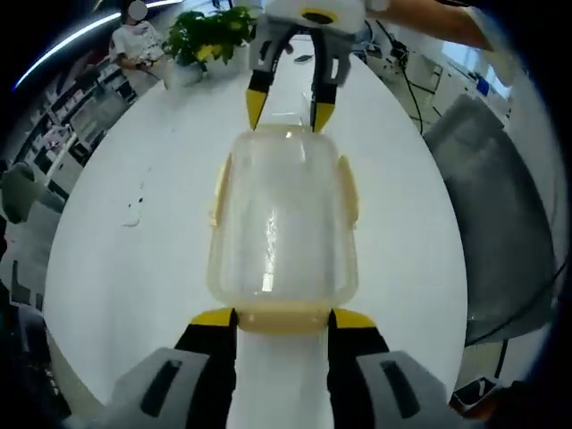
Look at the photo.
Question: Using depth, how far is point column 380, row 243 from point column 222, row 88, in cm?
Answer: Approx. 61 centimetres

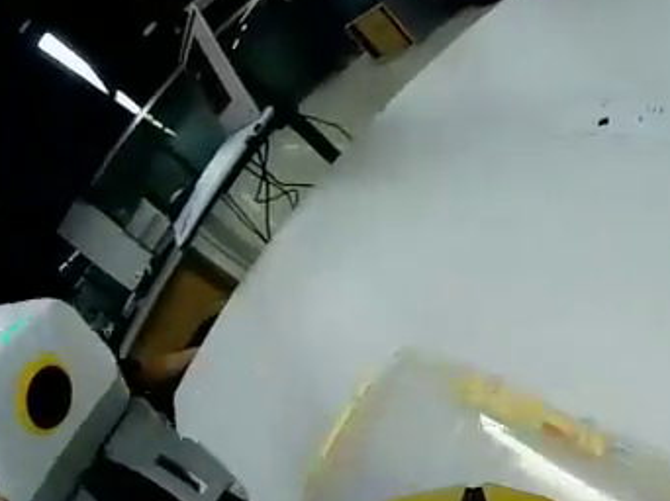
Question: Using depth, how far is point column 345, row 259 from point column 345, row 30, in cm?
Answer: Approx. 551 centimetres

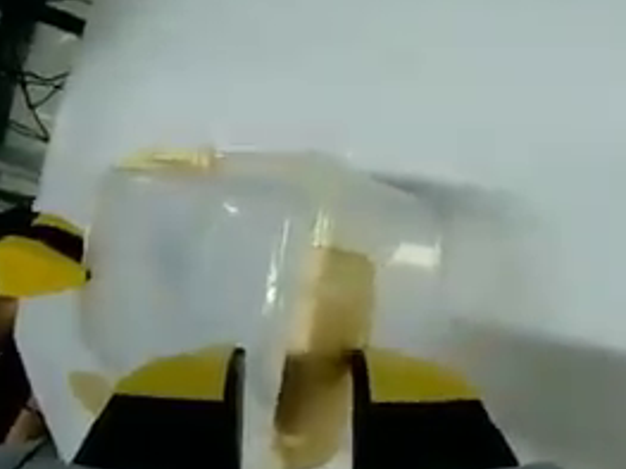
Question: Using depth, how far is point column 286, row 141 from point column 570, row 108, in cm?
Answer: Approx. 15 centimetres

